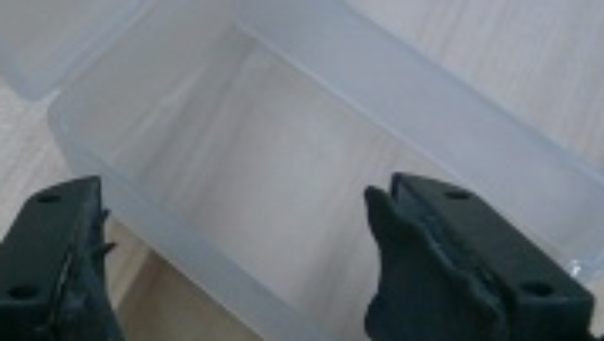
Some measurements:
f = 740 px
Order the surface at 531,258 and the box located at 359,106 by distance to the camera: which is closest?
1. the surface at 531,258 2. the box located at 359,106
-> 1. the surface at 531,258
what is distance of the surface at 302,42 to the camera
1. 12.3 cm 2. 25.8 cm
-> 1. 12.3 cm
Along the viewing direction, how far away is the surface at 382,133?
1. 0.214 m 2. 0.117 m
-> 2. 0.117 m
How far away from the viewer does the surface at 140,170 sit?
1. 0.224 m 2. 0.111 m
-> 2. 0.111 m
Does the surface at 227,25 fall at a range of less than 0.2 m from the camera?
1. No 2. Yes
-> 2. Yes
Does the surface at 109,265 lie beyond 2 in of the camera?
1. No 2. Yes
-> 2. Yes
